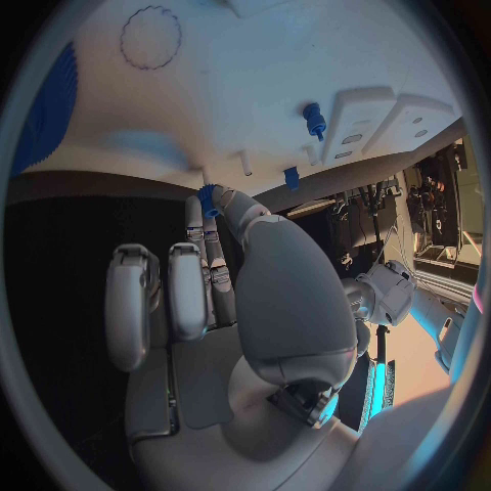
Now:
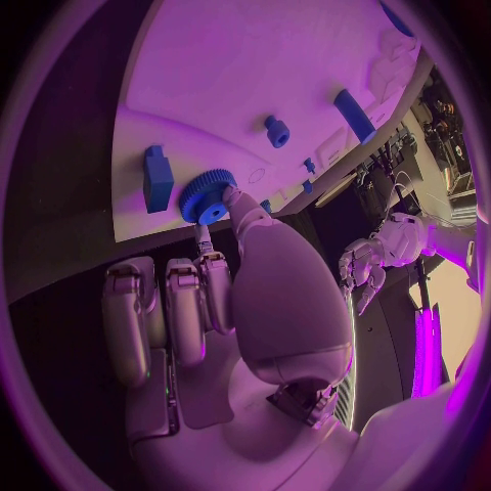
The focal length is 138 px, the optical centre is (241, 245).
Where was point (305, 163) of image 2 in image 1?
[306, 111]
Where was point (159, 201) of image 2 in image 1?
moved
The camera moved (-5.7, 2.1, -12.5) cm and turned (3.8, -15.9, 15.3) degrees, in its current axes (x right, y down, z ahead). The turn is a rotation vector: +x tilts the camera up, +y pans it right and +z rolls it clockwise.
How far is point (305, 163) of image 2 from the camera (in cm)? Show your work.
In image 1: (306, 111)
Lens distortion: too large to triangulate
Estimated depth ≈ 19.4 cm
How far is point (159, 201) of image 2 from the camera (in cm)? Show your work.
In image 1: it moved, so can't triangulate
Estimated depth ≈ 6.9 cm
